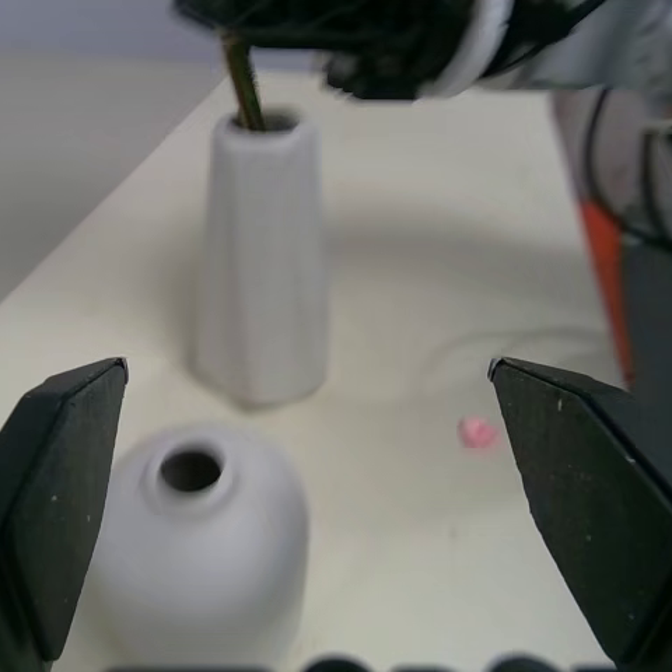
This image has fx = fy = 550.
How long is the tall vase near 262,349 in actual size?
14.0 centimeters.
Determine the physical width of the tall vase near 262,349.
5.7 centimeters.
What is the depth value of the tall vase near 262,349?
26.8 centimeters.
